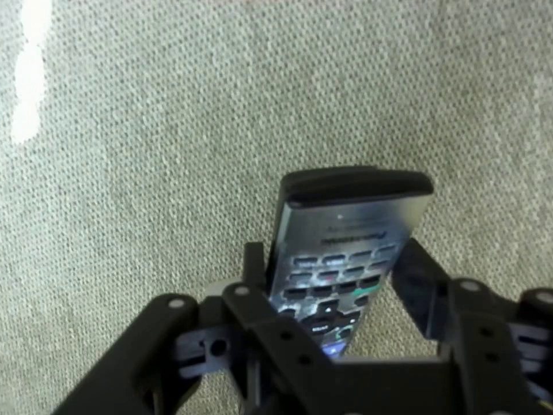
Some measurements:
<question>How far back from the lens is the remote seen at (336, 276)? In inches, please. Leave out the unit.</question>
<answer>5.9</answer>
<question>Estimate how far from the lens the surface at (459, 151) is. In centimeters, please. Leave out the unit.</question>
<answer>22.3</answer>
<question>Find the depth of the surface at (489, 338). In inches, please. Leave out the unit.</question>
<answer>3.8</answer>
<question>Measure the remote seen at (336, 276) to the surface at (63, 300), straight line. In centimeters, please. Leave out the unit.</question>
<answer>18.2</answer>
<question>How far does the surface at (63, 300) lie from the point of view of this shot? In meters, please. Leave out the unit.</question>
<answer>0.249</answer>
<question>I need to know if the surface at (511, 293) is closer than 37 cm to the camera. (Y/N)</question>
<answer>Y</answer>
